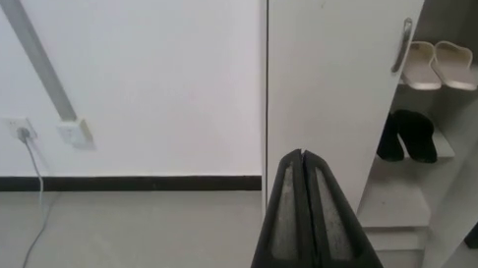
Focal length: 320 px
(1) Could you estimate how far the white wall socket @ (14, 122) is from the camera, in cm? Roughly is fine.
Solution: Somewhere near 106 centimetres.
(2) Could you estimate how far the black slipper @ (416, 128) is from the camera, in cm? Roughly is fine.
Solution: Somewhere near 98 centimetres.
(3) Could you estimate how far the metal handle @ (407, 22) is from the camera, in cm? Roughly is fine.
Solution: Somewhere near 57 centimetres.
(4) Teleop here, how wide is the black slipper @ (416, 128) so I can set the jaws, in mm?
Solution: I'd put it at 102 millimetres.
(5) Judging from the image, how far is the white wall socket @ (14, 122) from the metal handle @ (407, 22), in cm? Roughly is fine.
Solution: Straight line: 121 centimetres.
